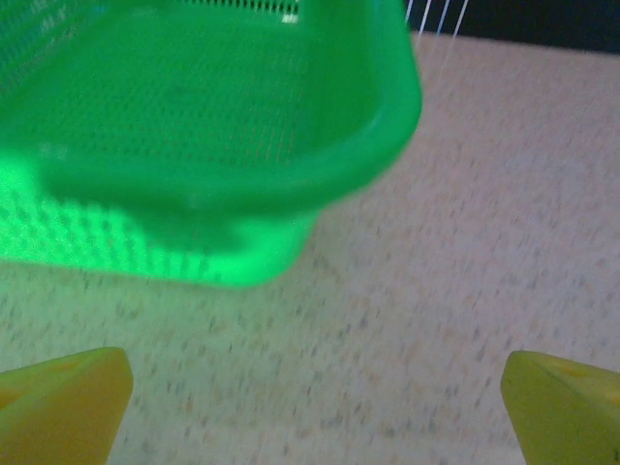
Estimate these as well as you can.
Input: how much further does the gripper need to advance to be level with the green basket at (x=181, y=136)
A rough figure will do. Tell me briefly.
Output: Around 181 millimeters forward.
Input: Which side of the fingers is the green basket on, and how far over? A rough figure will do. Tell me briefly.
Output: Looks like 90 millimeters to the left.
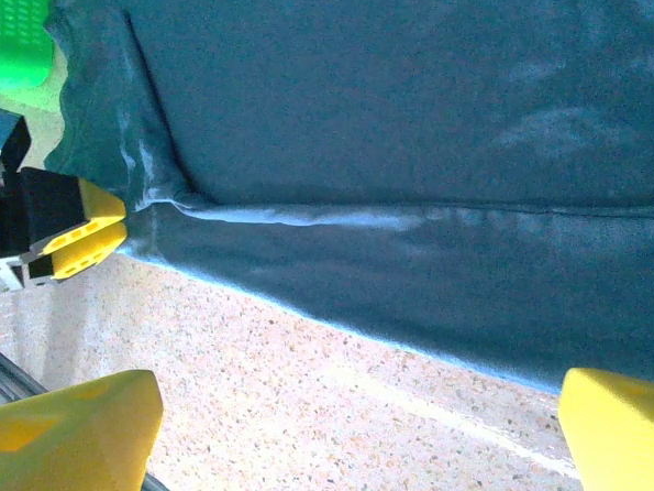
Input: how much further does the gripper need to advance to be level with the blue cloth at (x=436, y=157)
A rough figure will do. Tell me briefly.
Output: Around 153 millimeters forward.
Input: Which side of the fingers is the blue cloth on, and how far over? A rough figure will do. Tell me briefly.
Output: Looks like 43 millimeters to the right.
